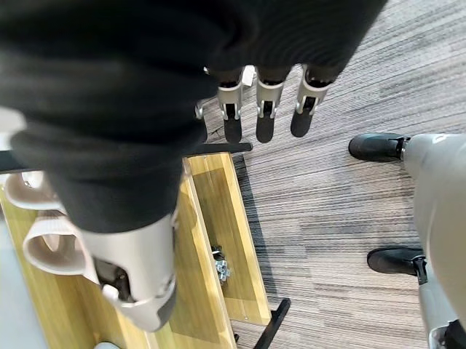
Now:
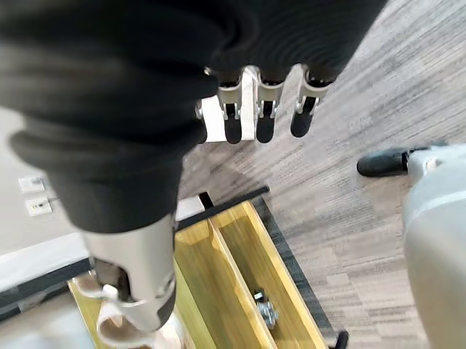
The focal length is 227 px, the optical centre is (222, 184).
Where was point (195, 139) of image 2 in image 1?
on the gripper
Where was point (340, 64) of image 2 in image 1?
on the gripper
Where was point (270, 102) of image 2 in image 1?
on the gripper
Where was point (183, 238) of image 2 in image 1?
hidden
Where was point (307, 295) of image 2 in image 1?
[262, 260]
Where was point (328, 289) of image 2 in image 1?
[283, 258]
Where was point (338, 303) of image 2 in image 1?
[288, 272]
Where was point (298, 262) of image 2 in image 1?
[262, 227]
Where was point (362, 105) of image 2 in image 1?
[376, 79]
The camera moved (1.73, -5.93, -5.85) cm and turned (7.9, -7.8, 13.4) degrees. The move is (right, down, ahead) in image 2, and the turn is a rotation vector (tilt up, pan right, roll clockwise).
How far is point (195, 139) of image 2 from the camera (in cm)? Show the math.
Match in image 1: it moves with the camera, so can't triangulate
Estimated depth ≈ 6.5 cm
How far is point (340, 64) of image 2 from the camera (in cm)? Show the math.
Match in image 1: it moves with the camera, so can't triangulate
Estimated depth ≈ 8.6 cm
